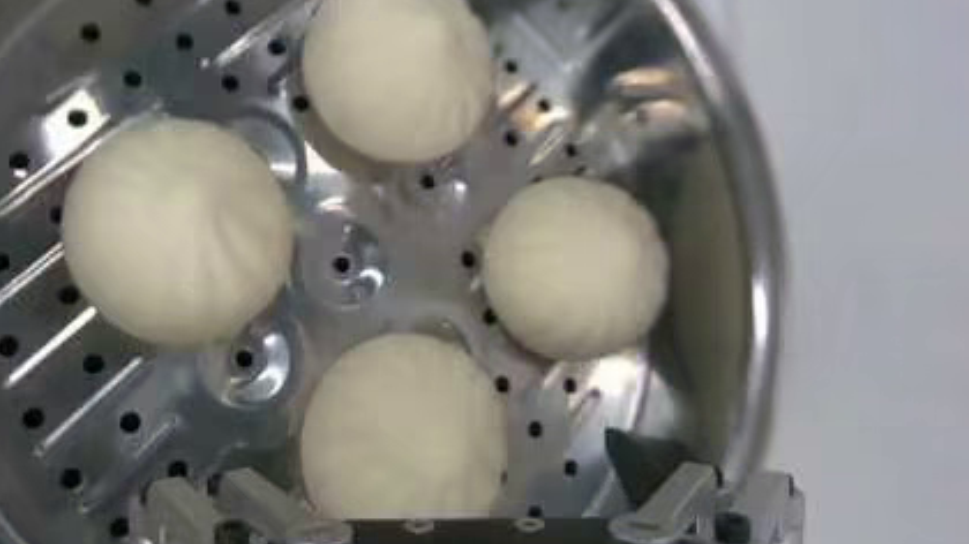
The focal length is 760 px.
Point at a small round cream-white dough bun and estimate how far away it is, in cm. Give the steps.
Pixel: (397, 51)
Edge pixels: (303, 64), (492, 64)
Apparent size = 492 − 303 = 189 px
Physical size ≈ 7.2 cm
Distance = focal length × physical size ÷ apparent size = 760 × 7.2 ÷ 189 = 29.0 cm
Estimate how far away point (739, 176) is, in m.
0.27
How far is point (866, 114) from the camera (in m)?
0.47
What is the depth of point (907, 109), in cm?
44.7
